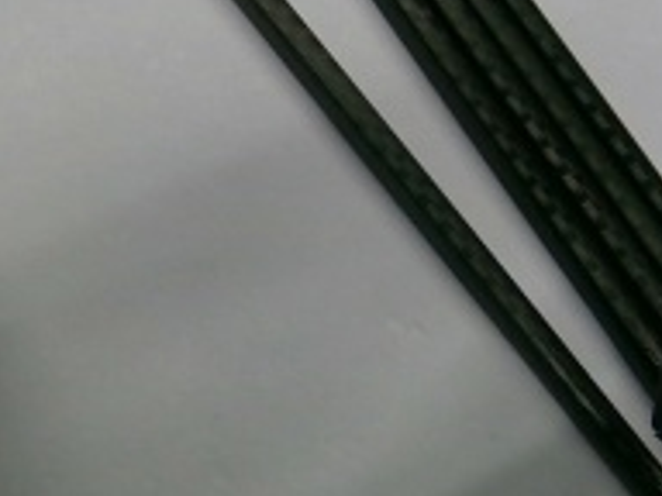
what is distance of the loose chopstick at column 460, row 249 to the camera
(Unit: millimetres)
It's about 117mm away.
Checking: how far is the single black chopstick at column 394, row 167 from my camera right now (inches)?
Close to 4.7in.
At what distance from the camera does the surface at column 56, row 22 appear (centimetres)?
Its depth is about 11.5cm.
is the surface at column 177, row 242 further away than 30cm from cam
No
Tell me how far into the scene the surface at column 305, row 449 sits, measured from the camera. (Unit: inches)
The depth is 4.2in.
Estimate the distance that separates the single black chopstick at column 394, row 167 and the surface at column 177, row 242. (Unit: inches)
approx 1.4in
